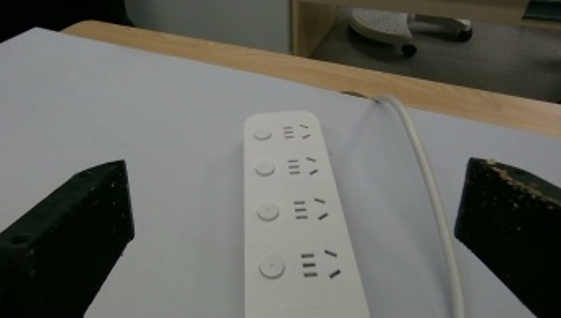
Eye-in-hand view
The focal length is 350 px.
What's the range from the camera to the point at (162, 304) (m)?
Its depth is about 0.221 metres.
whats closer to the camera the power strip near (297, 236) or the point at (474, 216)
Going with the point at (474, 216).
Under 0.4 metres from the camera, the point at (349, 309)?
yes
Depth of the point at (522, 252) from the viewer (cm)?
Depth: 7.9 centimetres.
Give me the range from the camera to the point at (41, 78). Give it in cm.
45.9 centimetres.
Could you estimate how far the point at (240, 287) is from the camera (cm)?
Its depth is about 22.9 centimetres.
